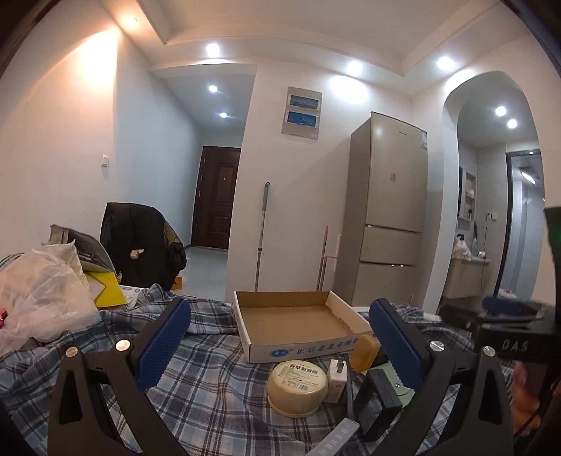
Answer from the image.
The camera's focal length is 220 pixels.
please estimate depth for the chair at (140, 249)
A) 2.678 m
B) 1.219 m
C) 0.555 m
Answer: B
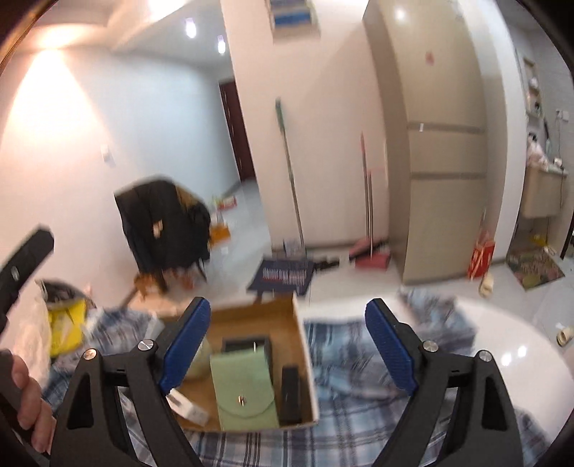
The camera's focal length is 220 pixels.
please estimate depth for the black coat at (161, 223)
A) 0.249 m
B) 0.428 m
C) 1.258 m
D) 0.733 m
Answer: C
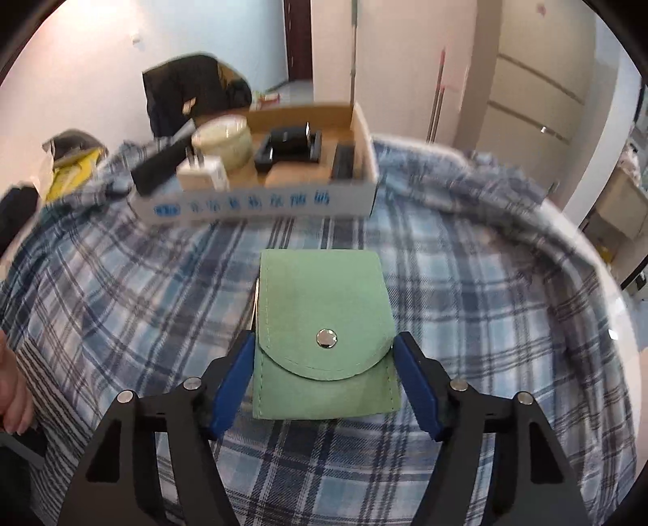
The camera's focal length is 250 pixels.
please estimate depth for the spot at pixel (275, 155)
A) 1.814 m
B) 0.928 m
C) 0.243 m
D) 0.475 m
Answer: C
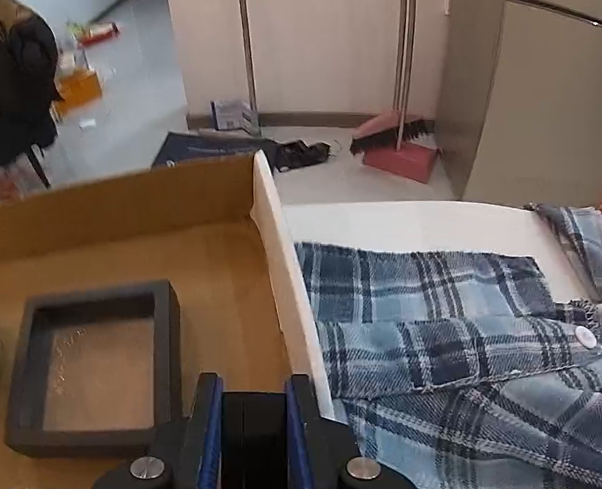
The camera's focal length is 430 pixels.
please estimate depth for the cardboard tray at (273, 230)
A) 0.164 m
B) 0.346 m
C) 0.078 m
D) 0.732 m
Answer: A
